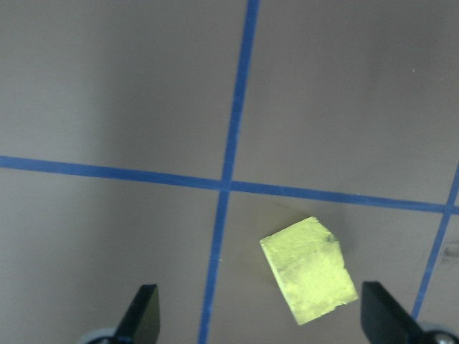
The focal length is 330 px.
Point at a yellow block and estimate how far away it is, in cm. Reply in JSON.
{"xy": [303, 254], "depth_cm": 28.6}
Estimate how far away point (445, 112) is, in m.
0.324
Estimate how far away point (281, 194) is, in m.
0.319
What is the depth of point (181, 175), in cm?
29.9
